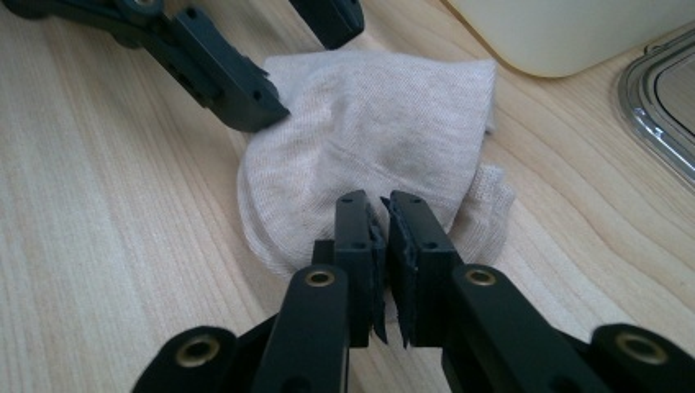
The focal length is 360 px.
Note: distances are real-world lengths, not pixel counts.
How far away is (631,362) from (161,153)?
0.143m

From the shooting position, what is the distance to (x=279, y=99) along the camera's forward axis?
0.106 m

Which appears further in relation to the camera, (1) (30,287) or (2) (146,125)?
(2) (146,125)

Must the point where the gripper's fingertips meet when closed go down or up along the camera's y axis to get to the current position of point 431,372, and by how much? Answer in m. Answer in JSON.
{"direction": "down", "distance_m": 0.046}

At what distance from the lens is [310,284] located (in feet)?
0.203

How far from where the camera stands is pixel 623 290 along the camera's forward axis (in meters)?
0.119

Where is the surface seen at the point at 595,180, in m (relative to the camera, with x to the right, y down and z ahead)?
(0.097, -0.006, 0.138)

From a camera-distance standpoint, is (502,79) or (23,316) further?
(502,79)

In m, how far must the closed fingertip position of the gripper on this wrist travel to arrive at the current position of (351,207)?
0.030

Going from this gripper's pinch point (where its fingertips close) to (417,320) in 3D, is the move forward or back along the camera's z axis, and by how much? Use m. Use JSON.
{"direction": "back", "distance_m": 0.042}

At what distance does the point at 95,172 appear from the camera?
0.419 ft

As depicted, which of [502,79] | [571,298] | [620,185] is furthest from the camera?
[502,79]

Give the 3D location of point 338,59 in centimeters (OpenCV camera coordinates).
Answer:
(-0.3, -4.0, 10.5)

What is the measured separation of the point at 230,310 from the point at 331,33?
11.2cm

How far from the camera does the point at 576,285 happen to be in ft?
0.392

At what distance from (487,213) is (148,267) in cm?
10.6

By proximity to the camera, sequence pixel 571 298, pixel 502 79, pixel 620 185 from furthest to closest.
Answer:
pixel 502 79 → pixel 620 185 → pixel 571 298

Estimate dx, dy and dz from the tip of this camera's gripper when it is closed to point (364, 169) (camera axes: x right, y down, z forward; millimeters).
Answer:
(-4, -14, -17)

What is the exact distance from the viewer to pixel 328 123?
10.0 cm

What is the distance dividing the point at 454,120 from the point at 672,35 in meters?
0.156

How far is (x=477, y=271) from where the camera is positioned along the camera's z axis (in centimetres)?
6.5

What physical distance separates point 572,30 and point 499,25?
30 mm

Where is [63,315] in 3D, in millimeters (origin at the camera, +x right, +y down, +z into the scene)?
(-86, 36, 107)

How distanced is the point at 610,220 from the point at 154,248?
16.2 cm

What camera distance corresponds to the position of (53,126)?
13.5 cm

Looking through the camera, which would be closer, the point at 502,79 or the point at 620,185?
the point at 620,185

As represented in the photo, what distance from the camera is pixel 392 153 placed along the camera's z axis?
0.314ft
